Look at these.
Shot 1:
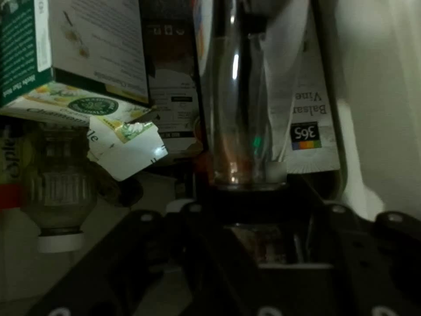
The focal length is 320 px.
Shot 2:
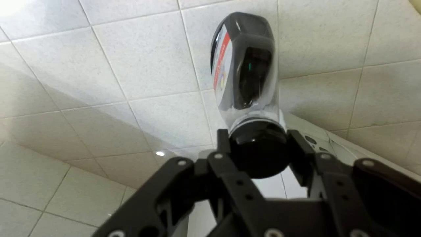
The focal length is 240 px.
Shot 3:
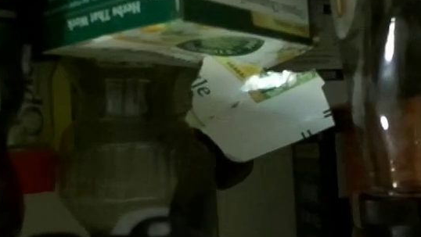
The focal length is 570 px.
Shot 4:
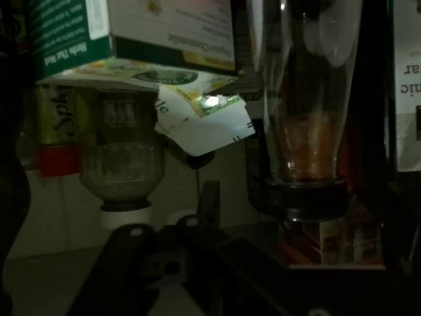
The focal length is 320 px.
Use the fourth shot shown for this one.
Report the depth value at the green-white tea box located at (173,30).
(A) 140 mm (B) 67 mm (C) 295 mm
(A)
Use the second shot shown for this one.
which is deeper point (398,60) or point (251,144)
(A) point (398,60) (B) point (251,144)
(A)
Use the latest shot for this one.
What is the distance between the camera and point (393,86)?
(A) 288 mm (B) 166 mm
(B)
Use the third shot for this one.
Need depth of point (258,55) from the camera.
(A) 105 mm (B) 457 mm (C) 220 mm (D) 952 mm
(C)
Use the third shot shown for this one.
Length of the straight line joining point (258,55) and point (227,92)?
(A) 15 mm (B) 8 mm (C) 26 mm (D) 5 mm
(C)
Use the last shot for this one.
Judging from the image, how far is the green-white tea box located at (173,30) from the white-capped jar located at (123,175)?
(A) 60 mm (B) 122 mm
(B)
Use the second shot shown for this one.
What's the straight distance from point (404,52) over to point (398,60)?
11 mm.
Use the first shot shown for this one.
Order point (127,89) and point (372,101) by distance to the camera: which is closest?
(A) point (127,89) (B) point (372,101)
(B)
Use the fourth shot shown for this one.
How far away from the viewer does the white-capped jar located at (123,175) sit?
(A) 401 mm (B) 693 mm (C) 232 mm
(C)
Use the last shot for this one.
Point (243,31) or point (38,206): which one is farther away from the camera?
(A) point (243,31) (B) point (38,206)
(B)
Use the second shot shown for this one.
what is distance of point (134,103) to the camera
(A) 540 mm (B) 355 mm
(B)
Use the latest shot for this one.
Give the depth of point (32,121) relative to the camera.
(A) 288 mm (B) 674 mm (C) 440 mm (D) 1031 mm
(A)
